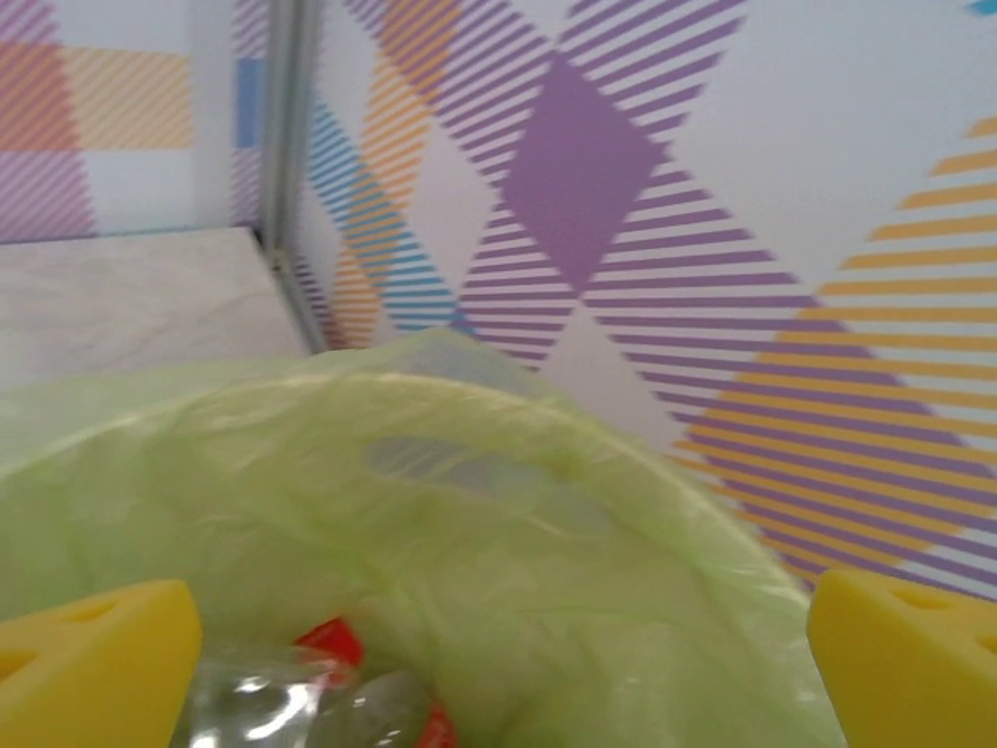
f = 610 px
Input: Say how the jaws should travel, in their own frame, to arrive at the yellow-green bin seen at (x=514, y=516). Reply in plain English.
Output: The TCP reaches the yellow-green bin seen at (x=514, y=516) after a tool-frame translation of 0.6 centimeters to the right, 6.9 centimeters down and 10.6 centimeters forward.
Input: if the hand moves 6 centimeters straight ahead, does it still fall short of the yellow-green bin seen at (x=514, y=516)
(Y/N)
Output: Y
